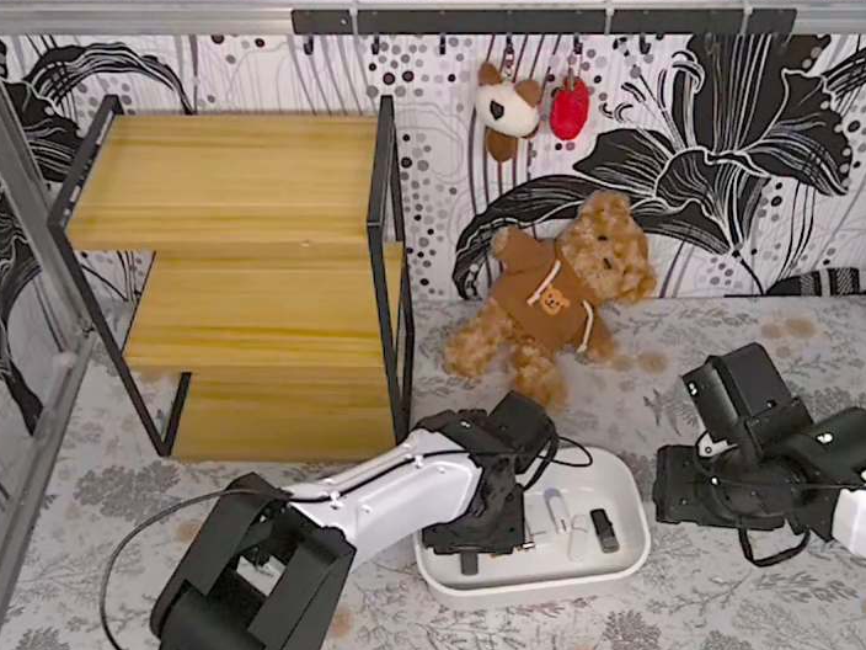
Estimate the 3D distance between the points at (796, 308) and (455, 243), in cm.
47.6
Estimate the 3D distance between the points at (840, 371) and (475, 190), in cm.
52.8
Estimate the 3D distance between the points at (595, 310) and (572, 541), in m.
0.310
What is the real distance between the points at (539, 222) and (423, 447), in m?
0.574
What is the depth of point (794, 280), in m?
1.239
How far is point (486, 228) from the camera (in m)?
1.189
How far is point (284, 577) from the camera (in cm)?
53.6
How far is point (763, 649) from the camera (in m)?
0.921
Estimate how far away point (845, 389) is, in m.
1.148
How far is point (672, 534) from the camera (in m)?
1.011
